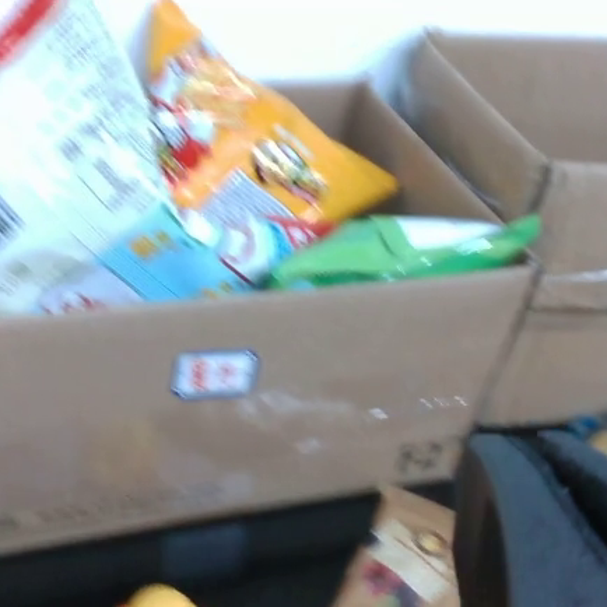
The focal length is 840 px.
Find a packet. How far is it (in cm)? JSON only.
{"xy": [379, 246], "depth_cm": 38.4}
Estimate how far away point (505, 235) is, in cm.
39.6
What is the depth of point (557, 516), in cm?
8.7
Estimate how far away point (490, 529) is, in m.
0.096
